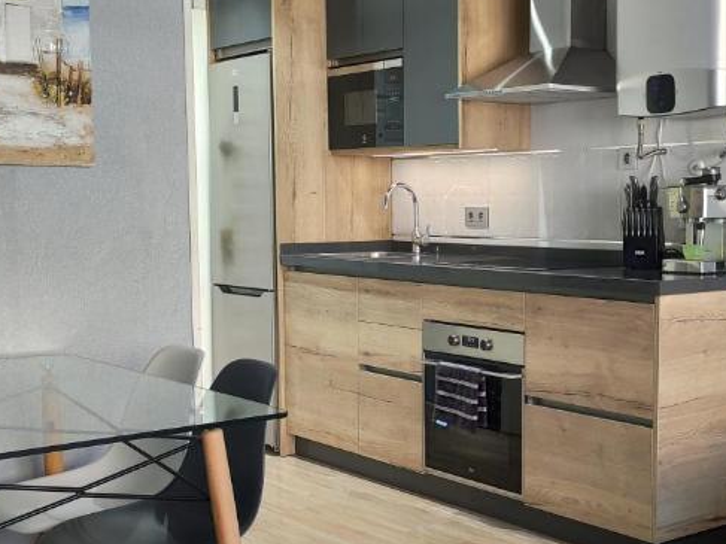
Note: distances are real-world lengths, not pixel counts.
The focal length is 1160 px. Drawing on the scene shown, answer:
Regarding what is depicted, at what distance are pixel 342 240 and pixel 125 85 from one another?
209 centimetres

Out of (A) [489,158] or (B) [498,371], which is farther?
(A) [489,158]

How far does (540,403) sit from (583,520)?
1.37 ft

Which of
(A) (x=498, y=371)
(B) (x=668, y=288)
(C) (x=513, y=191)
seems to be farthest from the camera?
(C) (x=513, y=191)

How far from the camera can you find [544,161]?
190 inches

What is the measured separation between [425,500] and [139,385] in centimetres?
201

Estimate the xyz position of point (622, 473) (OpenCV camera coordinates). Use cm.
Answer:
(82, 64, 361)

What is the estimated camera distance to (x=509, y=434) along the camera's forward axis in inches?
160

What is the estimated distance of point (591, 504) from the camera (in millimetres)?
3731

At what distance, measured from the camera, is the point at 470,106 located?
4758mm

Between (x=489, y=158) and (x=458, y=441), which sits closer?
(x=458, y=441)

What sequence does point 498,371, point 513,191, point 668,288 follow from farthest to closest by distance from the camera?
point 513,191, point 498,371, point 668,288

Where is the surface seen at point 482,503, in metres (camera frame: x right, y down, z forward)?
(0.44, 0.86, 4.26)

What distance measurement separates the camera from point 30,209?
11.0 ft

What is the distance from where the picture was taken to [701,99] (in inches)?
147

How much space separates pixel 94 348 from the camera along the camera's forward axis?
3494 millimetres

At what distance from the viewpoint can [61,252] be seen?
3.42 m

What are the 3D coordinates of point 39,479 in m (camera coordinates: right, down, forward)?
(-0.85, 0.55, 3.12)

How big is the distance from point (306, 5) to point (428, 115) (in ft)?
2.97

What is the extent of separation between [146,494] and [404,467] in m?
1.81

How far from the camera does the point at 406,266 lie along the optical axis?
4489 mm

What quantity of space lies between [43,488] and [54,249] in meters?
0.98
